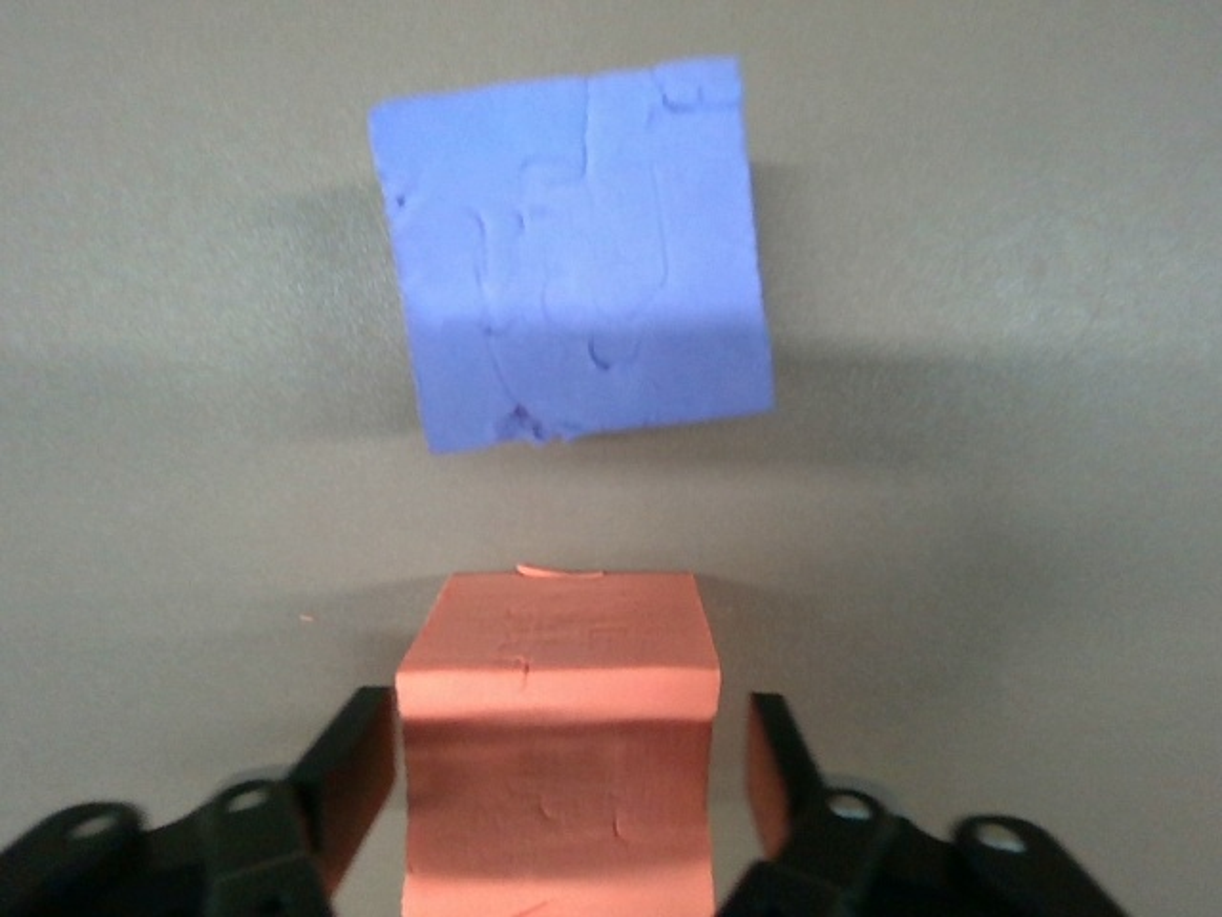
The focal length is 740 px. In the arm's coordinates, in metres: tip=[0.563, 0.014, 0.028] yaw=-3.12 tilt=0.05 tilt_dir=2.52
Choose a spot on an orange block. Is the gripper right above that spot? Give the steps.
Orange block: pixel (558, 660)
Spot straight below the gripper: (570, 746)
Offset right in the picture ≈ -0.001 m
Offset up in the picture ≈ 0.028 m
Picture right, in the arm's axes = (cos(yaw), sin(yaw)) = (cos(-3.12), sin(-3.12)) = (-1.000, -0.022)
Picture up, in the arm's axes = (-sin(yaw), cos(yaw)) = (0.022, -1.000)
Move = offset right × picture right + offset up × picture up = -0.001 × (-1.000, -0.022) + 0.028 × (0.022, -1.000) = (0.002, -0.028) m
Goal = tip + move = (0.563, 0.014) + (0.002, -0.028) = (0.565, -0.014) m
Length of the move = √(0.002² + (-0.028)²) = 0.028 m
Lined up (within 0.02 m)? 0.028 ≥ 0.02, so no
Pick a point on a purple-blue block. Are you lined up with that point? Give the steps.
Purple-blue block: pixel (573, 249)
Spot straight below the gripper: (570, 746)
Offset right in the picture ≈ 0.004 m
Offset up in the picture ≈ 0.103 m
Picture right, in the arm's axes = (cos(yaw), sin(yaw)) = (cos(-3.12), sin(-3.12)) = (-1.000, -0.022)
Picture up, in the arm's axes = (-sin(yaw), cos(yaw)) = (0.022, -1.000)
Move = offset right × picture right + offset up × picture up = 0.004 × (-1.000, -0.022) + 0.103 × (0.022, -1.000) = (-0.002, -0.103) m
Goal = tip + move = (0.563, 0.014) + (-0.002, -0.103) = (0.561, -0.089) m
Length of the move = √((-0.002)² + (-0.103)²) = 0.103 m
Lined up (within 0.02 m)? 0.103 ≥ 0.02, so no
